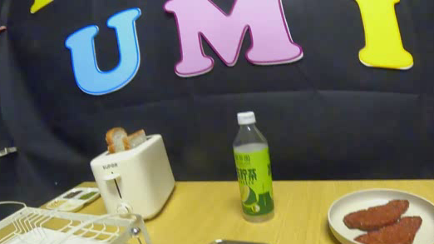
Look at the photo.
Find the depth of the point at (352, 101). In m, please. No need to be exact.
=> 0.63 metres.
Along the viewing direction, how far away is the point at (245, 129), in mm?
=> 448 millimetres.
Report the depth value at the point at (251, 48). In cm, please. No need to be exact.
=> 68 centimetres.
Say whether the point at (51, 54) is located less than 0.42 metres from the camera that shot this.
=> No.
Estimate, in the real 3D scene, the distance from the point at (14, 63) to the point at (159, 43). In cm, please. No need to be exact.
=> 78 centimetres.
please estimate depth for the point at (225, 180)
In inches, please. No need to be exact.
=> 30 inches.
